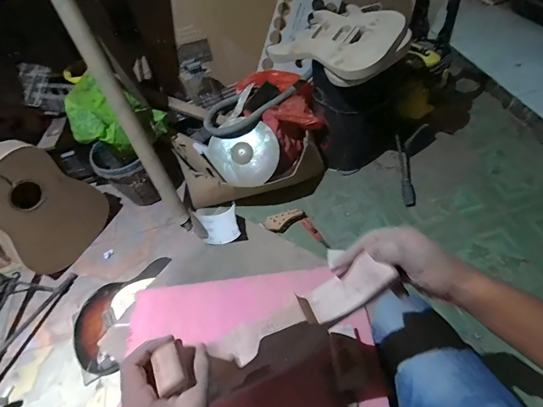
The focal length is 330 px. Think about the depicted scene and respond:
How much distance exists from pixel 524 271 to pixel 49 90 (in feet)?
6.430

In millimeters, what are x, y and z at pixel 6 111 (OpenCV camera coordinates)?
(-1060, -367, 1349)

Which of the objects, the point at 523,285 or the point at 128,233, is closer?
the point at 523,285

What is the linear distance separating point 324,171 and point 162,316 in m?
0.958

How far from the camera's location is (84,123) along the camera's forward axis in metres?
1.195

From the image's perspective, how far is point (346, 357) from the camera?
632mm

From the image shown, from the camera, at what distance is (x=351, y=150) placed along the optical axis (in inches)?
55.72

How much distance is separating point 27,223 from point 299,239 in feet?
3.280

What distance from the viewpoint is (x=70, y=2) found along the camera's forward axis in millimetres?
990

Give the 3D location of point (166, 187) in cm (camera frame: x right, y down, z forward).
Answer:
(-41.7, -6.4, 131.7)

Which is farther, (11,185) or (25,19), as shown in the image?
(25,19)

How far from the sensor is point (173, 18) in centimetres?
148.0

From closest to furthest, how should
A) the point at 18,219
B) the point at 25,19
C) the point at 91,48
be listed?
the point at 91,48 → the point at 18,219 → the point at 25,19

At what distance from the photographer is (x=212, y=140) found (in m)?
1.329

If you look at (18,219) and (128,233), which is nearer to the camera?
(18,219)

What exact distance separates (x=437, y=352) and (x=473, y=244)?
34.25 inches

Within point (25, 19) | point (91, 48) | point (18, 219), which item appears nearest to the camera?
point (91, 48)

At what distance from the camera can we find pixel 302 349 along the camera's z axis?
2.078 ft

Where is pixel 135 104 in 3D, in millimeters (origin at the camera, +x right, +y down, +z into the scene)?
(-544, -396, 1339)

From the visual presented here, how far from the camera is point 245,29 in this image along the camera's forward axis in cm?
152.6

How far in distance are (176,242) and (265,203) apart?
41.6 cm

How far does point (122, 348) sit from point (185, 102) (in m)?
1.054

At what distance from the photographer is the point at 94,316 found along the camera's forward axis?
1.162 metres
